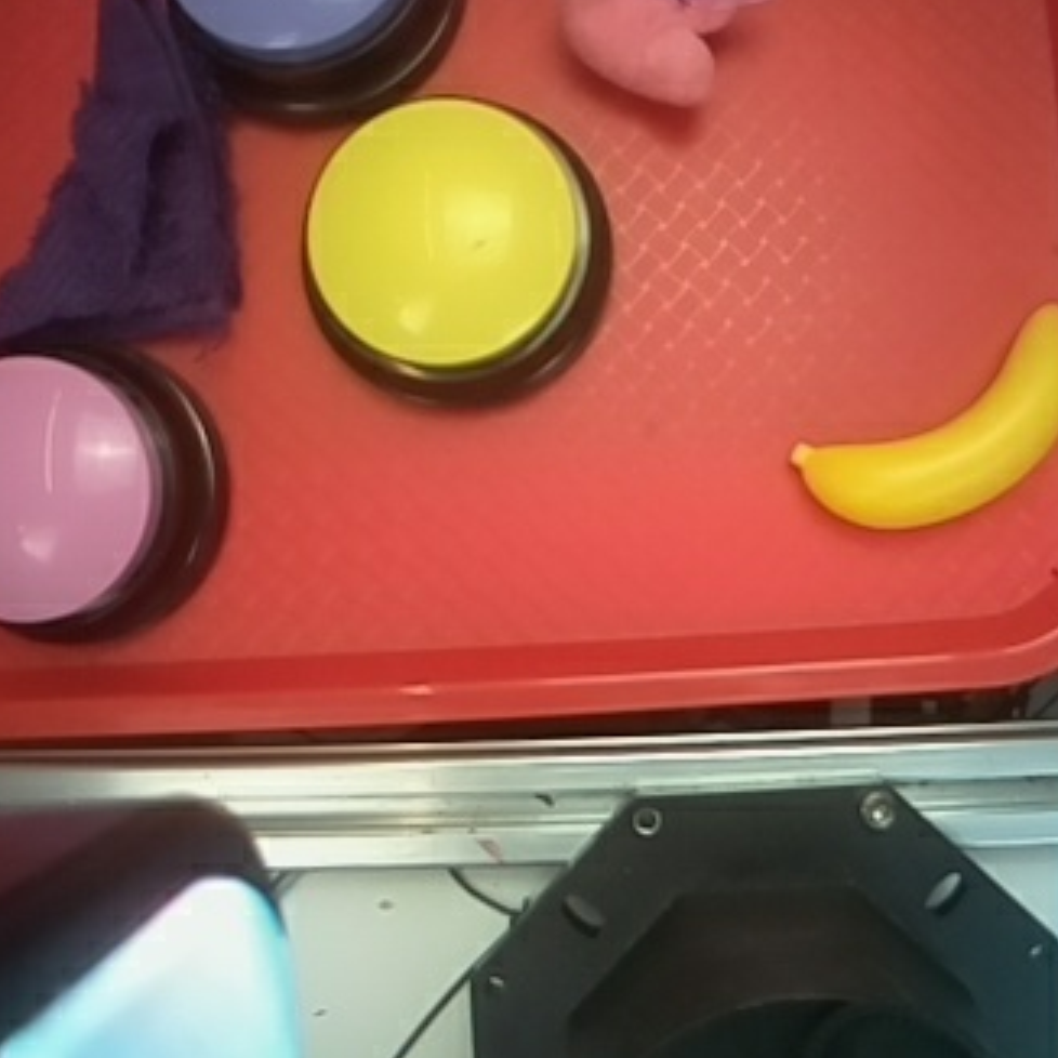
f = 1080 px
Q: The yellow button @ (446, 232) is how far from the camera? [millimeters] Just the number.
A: 279
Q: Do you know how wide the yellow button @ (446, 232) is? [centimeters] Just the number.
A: 7.4
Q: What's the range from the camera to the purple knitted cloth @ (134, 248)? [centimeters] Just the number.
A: 29.5
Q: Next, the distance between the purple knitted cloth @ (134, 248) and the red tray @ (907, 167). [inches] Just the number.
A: 8.8
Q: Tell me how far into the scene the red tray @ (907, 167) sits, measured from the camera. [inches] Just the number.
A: 12.6
